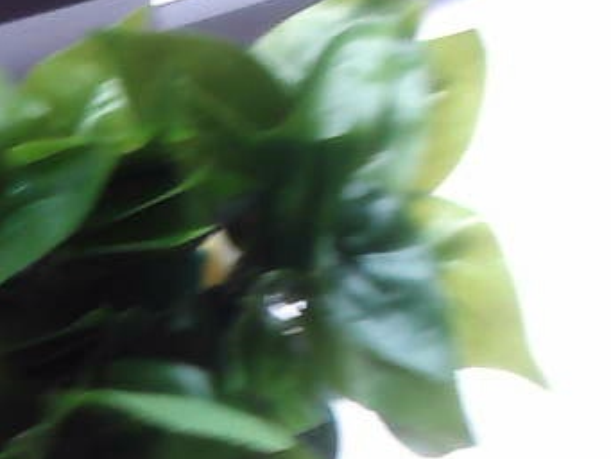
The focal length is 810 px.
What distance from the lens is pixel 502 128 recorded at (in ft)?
2.003

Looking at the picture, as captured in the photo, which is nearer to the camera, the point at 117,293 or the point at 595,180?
the point at 117,293

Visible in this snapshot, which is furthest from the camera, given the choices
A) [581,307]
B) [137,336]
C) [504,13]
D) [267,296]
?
[504,13]

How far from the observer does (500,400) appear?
0.468 m

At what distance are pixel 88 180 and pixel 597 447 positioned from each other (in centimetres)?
35.5

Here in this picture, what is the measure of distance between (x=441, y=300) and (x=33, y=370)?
0.368 ft

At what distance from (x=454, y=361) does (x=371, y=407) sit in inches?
1.07

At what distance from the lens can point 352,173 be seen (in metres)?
0.243

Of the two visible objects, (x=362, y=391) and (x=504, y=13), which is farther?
(x=504, y=13)

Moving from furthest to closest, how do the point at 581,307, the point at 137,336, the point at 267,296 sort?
the point at 581,307, the point at 267,296, the point at 137,336

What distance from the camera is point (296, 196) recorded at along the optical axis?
0.805 feet

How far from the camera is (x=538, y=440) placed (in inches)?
17.87

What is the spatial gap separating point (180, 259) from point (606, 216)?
0.418 m

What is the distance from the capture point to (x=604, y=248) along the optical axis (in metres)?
0.542

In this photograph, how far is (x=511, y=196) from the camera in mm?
568

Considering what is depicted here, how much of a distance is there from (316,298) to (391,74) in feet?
0.237

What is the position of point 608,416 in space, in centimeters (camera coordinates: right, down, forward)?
(16.9, 10.5, 46.4)

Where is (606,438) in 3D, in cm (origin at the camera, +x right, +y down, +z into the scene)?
(16.5, 11.4, 45.6)

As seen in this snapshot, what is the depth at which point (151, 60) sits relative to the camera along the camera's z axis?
9.37 inches

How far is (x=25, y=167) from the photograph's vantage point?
208 mm

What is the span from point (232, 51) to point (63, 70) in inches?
2.01

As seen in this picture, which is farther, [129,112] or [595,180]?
[595,180]

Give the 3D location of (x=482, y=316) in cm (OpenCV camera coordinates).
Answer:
(5.3, 2.6, 24.5)
